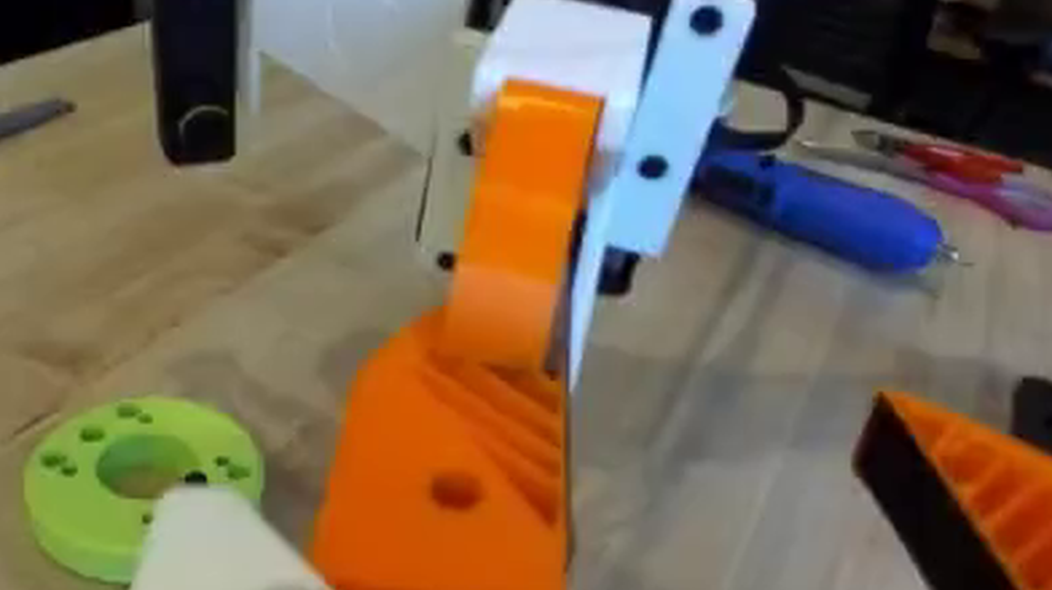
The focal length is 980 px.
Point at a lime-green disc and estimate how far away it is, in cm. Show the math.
Location: (143, 443)
Opposite edges: (36, 537), (232, 421)
Span in pixels = √((232 - 36)² + (537 - 421)²) = 228 px
Actual span ≈ 8.8 cm
Distance = focal length · actual span / span in pixels = 980 · 8.8 / 228 = 37.8 cm
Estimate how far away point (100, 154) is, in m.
0.622
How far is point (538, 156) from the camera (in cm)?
16.9
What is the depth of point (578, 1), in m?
0.228
